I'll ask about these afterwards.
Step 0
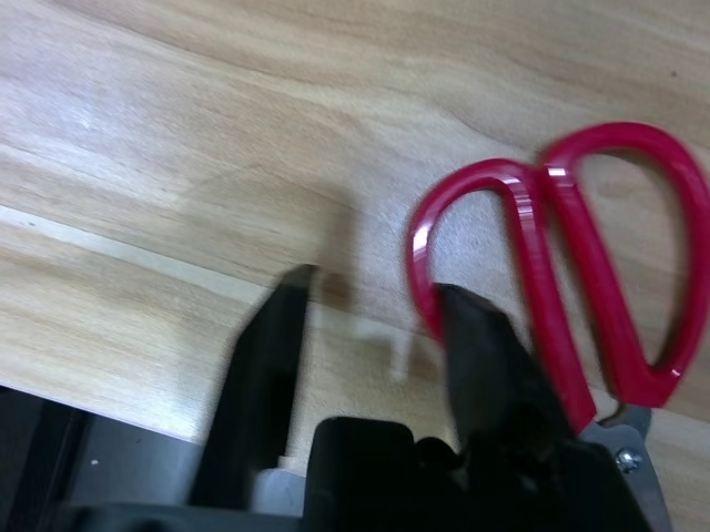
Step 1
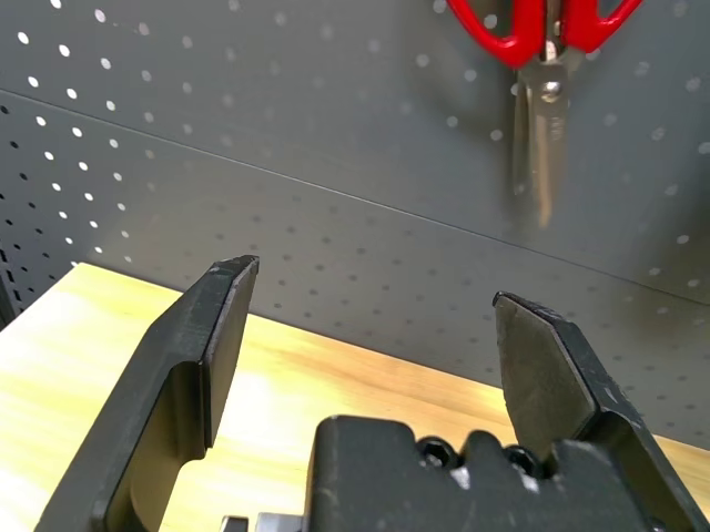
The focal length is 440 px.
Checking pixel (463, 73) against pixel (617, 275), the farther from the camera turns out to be pixel (617, 275).
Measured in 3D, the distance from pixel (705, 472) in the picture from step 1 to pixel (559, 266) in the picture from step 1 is eighteen centimetres.
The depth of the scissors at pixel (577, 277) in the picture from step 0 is thirteen centimetres.
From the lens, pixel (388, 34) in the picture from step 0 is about thirteen centimetres away.
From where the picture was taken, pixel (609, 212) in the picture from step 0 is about twelve centimetres away.
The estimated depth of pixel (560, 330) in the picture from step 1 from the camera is ten centimetres.
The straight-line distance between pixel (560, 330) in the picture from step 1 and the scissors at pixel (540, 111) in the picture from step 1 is thirteen centimetres.
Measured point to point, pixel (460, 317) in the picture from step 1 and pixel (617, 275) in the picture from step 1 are ten centimetres apart.
